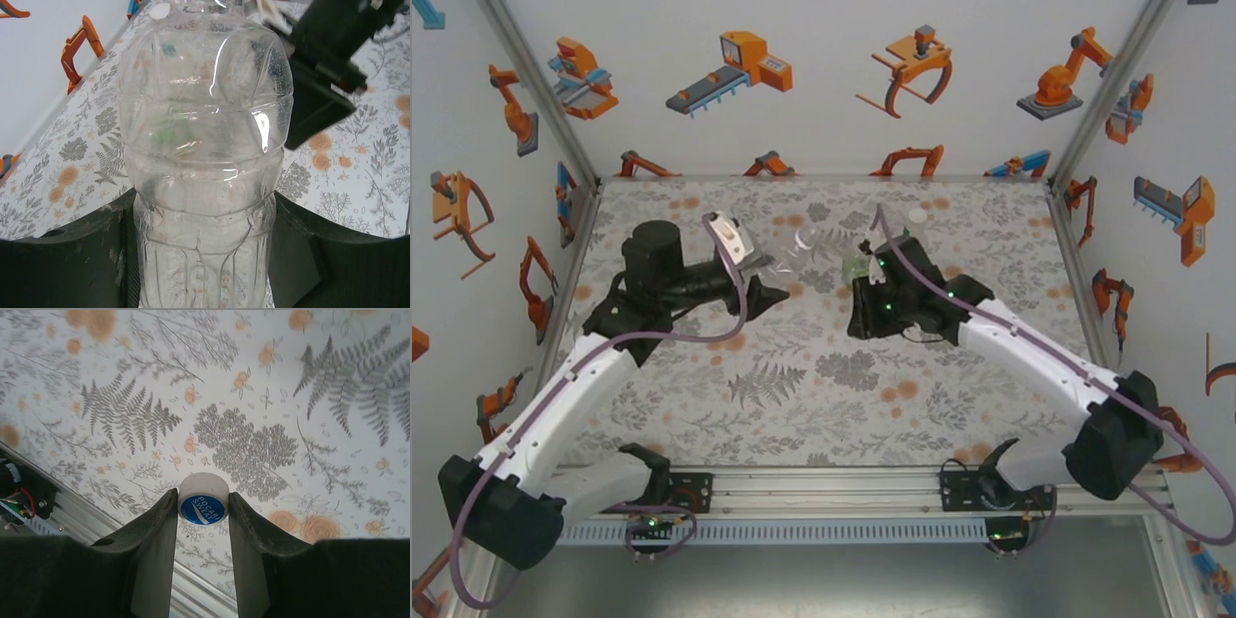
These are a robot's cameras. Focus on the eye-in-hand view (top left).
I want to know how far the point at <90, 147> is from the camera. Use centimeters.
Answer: Depth: 52.3 centimeters.
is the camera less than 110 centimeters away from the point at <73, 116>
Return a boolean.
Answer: True
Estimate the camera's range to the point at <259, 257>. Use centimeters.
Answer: The camera is 10.7 centimeters from the point at <259, 257>.
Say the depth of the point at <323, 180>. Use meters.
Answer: It's roughly 0.418 meters from the lens.
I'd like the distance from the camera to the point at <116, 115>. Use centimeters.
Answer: It's 55.2 centimeters away.
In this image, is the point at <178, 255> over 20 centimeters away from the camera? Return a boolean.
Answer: False
